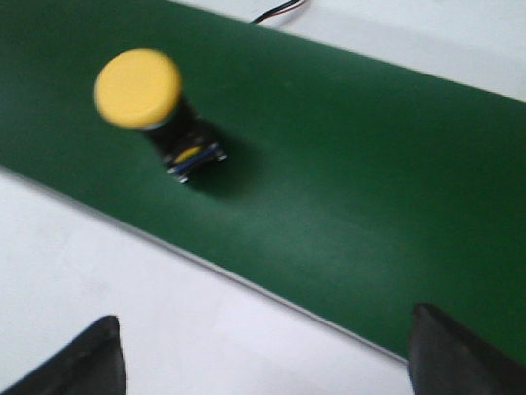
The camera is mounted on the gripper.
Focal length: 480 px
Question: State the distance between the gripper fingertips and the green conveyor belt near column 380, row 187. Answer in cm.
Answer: 15.7

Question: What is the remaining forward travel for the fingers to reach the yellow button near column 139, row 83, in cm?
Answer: 11.0

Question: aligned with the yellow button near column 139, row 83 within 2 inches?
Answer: no

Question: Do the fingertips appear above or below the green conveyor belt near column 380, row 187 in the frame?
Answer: below

